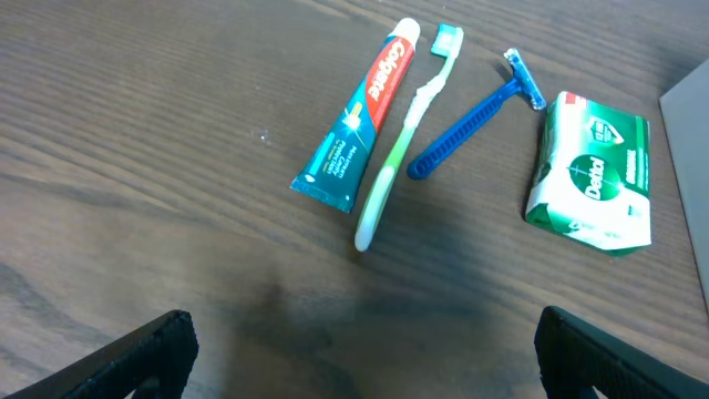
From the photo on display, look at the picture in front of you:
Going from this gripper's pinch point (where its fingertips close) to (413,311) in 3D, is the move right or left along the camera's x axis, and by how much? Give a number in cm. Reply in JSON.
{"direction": "right", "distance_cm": 2.9}

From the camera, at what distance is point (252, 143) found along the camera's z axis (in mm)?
210

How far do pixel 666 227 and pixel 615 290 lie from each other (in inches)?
2.33

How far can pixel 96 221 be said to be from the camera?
181 mm

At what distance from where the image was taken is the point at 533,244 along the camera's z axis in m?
0.198

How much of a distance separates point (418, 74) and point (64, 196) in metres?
0.220

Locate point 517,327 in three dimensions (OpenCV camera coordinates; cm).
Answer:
(8.0, 6.3, 17.7)

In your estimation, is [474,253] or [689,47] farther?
[689,47]

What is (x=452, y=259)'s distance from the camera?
0.189 meters

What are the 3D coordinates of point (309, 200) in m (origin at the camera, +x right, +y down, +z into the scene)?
(-0.026, 0.000, 0.197)

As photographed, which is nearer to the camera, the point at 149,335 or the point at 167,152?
the point at 149,335

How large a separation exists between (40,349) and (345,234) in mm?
143

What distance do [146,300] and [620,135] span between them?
263mm

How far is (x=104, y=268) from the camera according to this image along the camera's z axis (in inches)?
6.73

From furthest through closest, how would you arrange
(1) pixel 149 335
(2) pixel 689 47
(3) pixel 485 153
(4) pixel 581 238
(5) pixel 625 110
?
(2) pixel 689 47 > (5) pixel 625 110 > (3) pixel 485 153 > (4) pixel 581 238 > (1) pixel 149 335

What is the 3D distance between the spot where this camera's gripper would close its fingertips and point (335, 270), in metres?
0.087

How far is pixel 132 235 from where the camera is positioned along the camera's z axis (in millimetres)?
179

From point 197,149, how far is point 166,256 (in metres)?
0.064

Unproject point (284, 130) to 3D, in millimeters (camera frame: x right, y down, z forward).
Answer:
(-44, -42, 216)

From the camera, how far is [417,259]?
18.7 cm

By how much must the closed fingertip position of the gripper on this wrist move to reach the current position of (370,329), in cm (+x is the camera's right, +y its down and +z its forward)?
(0.7, 2.8, 7.5)

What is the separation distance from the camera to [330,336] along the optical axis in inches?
6.58

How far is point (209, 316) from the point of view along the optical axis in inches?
6.54

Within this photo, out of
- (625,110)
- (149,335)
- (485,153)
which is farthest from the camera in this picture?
(625,110)

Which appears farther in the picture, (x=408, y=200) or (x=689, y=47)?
(x=689, y=47)

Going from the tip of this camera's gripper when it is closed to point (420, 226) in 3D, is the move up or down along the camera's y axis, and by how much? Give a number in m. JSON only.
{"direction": "up", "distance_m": 0.019}

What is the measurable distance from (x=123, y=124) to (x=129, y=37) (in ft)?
0.243
